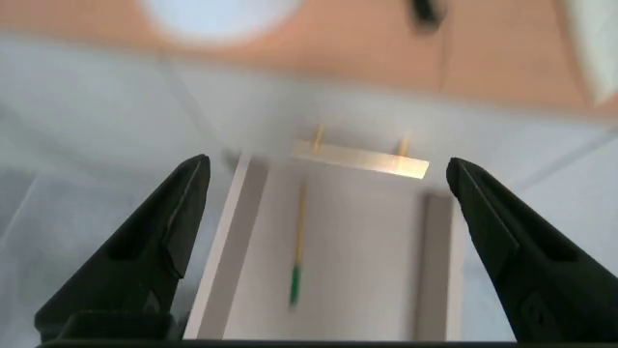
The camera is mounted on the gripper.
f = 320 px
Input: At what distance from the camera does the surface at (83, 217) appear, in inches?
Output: ~39.7 in.
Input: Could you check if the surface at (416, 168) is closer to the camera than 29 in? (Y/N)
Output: Y.
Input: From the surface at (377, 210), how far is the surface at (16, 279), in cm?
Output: ~110.7 cm.
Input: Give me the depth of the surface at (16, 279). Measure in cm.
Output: ~95.1 cm.
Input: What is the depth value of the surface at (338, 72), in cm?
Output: ~22.2 cm.
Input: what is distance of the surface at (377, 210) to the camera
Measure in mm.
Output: ~597 mm.
